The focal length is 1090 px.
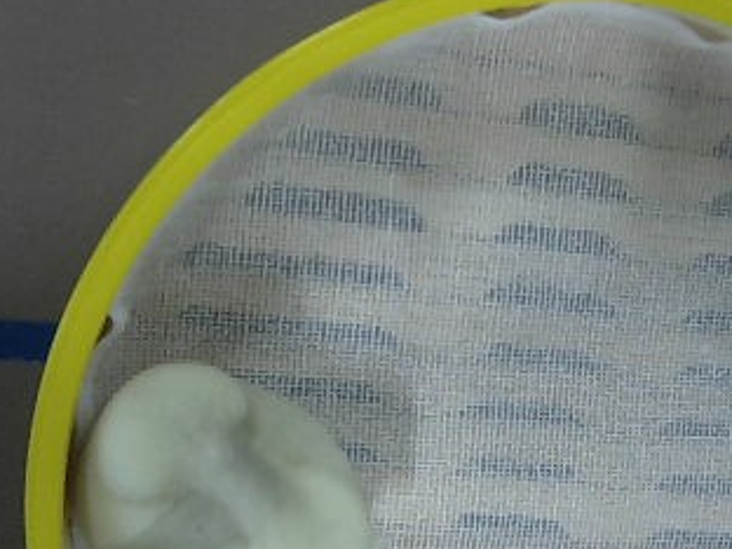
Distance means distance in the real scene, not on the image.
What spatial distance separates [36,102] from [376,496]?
0.123m

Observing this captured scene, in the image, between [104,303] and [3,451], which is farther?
[3,451]

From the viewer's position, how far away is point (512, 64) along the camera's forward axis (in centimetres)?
24.7

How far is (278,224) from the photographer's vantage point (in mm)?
249

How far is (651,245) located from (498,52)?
0.060 m

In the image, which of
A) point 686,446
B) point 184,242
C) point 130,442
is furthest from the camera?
point 686,446

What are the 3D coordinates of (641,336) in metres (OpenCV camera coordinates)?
(0.067, 0.015, 0.262)

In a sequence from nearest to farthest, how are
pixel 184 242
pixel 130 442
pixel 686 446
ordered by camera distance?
pixel 130 442 → pixel 184 242 → pixel 686 446

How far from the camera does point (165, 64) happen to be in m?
0.265

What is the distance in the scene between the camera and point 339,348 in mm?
254

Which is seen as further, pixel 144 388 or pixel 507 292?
pixel 507 292

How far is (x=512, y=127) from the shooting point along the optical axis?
25.2 cm

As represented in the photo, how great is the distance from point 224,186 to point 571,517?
11.5 cm

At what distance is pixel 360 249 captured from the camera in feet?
0.828

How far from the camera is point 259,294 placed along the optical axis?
0.824 feet

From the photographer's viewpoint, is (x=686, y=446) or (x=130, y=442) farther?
(x=686, y=446)

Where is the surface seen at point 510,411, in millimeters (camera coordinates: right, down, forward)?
(35, 33, 260)

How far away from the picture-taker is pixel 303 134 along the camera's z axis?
24.6 centimetres

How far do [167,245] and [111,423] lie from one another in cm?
4.3

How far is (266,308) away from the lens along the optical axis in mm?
252

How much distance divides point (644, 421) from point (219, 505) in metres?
0.106

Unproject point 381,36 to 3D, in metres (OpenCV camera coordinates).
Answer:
(0.003, -0.048, 0.218)
